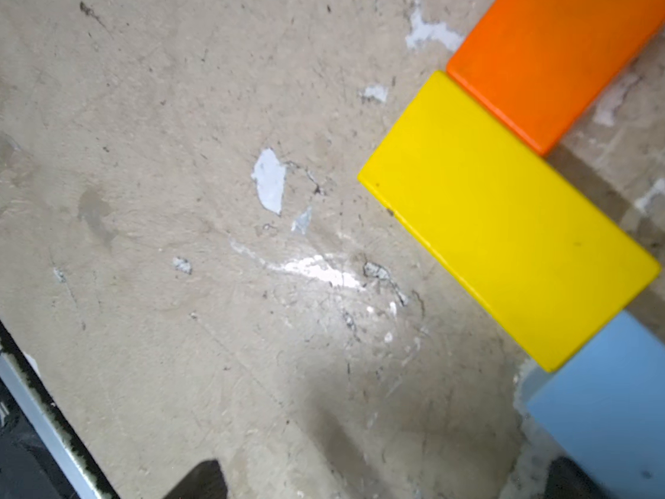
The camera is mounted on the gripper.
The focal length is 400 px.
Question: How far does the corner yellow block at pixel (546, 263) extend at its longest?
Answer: Around 6.0 centimetres long.

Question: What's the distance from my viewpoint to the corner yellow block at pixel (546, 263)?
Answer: Estimated at 8.3 centimetres.

